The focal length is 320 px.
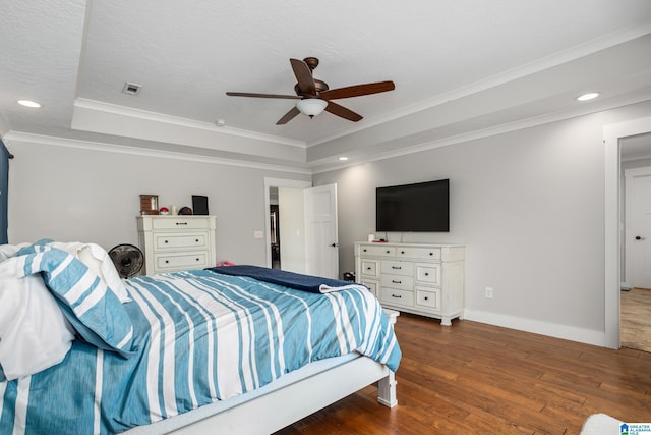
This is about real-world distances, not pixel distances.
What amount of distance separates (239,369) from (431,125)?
116 inches

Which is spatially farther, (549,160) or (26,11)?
(549,160)

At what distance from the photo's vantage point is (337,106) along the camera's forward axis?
2.64m

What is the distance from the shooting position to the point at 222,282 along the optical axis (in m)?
2.33

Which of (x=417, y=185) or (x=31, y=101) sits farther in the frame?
(x=417, y=185)

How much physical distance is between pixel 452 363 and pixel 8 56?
3597mm

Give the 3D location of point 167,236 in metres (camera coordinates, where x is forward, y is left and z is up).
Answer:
(3.69, 1.81, -0.22)

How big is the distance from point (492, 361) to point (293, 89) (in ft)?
9.54

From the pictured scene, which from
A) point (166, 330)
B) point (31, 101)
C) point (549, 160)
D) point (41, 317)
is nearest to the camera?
point (41, 317)

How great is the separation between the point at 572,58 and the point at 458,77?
810 millimetres

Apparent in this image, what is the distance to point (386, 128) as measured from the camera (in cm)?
382

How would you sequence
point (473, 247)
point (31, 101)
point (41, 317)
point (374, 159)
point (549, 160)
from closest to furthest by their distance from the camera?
1. point (41, 317)
2. point (31, 101)
3. point (549, 160)
4. point (473, 247)
5. point (374, 159)

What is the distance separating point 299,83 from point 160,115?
2173 millimetres

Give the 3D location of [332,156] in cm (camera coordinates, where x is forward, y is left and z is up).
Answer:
(461, -9, 87)

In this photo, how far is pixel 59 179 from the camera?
3484 millimetres

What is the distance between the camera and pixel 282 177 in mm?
5352

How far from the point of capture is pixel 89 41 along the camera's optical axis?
2.17 metres

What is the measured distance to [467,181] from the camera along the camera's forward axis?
378cm

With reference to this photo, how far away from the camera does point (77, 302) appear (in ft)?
3.70

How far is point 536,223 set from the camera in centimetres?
325

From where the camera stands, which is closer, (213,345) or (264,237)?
(213,345)

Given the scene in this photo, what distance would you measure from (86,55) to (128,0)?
835 millimetres

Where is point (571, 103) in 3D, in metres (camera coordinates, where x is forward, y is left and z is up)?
(2.77, -2.12, 0.98)
